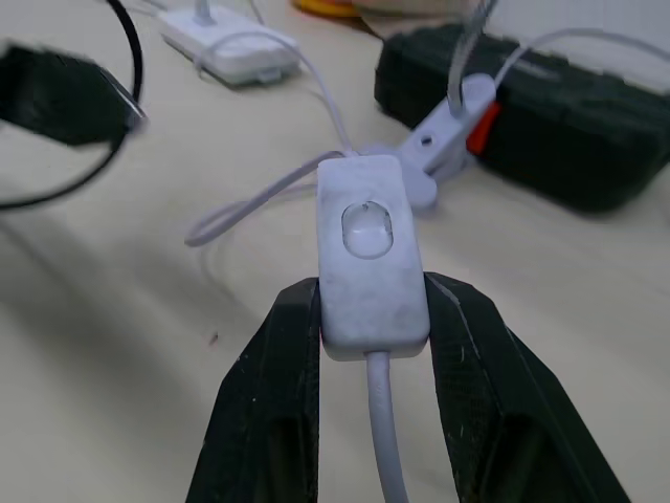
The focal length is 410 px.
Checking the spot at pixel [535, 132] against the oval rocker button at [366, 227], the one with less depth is the oval rocker button at [366, 227].
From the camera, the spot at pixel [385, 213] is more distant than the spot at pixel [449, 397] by 1.1 in.
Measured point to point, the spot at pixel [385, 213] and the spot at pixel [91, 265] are 7.8 in apart.
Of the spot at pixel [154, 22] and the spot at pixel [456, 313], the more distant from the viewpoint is the spot at pixel [154, 22].
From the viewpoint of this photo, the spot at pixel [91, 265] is 9.2 in away.
